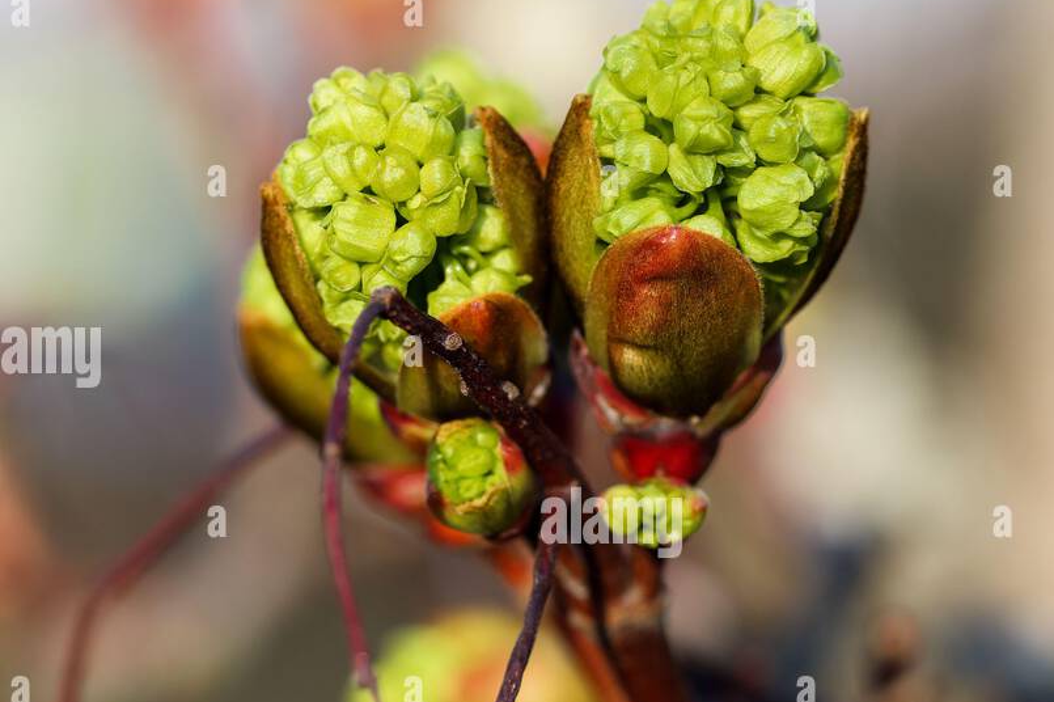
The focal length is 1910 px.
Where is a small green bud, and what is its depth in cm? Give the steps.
Pixel: (401, 204)
Edges: (292, 309), (513, 92)
Apparent span = √((513 − 292)² + (309 − 92)²) = 310 px
True span ≈ 1.2 cm
Distance from the camera = focal length × true span / apparent span = 1910 × 1.2 / 310 = 7.4 cm
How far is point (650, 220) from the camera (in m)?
0.07
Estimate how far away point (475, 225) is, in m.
0.08
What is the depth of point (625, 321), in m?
0.08
